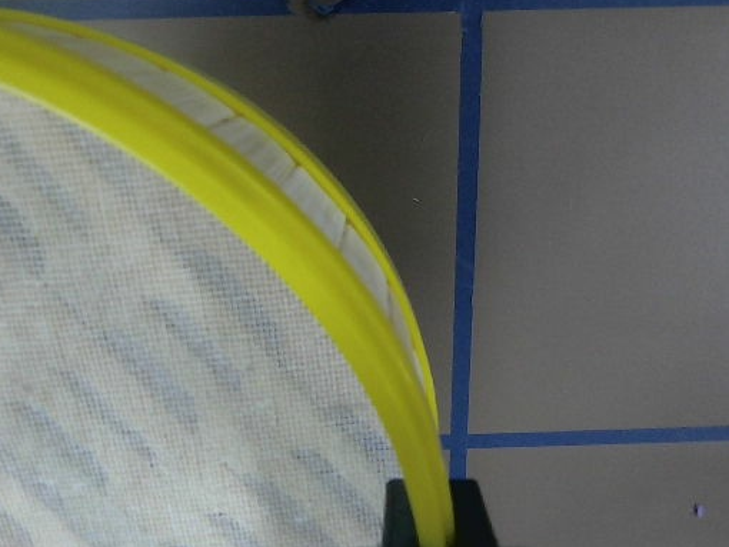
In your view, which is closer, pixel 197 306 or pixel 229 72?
pixel 197 306

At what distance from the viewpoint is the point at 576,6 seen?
30.1cm

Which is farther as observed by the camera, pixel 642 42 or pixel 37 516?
pixel 642 42

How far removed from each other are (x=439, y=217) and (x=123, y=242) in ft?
0.683

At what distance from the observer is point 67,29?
14.1cm

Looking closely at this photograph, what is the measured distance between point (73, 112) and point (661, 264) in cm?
31.2

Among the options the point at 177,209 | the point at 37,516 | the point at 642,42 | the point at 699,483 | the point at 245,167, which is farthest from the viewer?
the point at 699,483

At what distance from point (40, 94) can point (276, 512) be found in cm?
11.5

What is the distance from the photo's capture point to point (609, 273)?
0.346 meters

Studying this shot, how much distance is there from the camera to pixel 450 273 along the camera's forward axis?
1.144ft

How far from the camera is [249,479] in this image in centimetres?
17.0

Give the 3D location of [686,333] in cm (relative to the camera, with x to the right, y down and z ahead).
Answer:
(17.7, 3.3, 35.7)

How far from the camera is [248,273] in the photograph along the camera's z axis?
0.153 metres

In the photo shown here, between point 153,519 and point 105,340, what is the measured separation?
0.050 m

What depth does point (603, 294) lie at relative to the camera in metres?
0.350

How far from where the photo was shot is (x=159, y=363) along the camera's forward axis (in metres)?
0.163

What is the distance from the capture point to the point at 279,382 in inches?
6.38

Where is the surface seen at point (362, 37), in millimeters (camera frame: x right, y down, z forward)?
(-1, -110, 308)

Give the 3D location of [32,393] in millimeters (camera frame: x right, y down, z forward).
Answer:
(-82, 30, 166)

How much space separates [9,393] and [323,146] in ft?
0.647

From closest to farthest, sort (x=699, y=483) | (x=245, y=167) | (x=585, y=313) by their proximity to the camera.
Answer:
1. (x=245, y=167)
2. (x=585, y=313)
3. (x=699, y=483)

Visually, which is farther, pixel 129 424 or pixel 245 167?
pixel 129 424

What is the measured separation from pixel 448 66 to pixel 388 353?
0.224 meters
